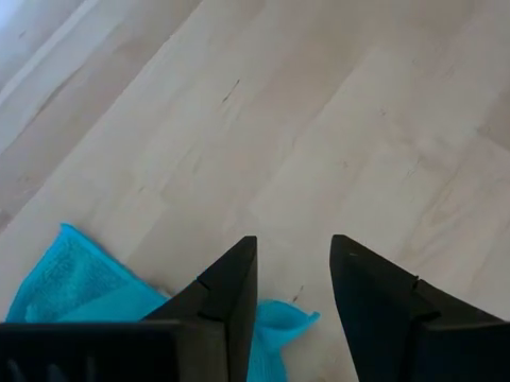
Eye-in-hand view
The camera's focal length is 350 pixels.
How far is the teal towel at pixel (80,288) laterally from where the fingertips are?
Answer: Left 13.4cm.
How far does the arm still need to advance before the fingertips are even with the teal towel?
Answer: ~10.2cm.
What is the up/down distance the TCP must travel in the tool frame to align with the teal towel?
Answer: Down 8.5cm.
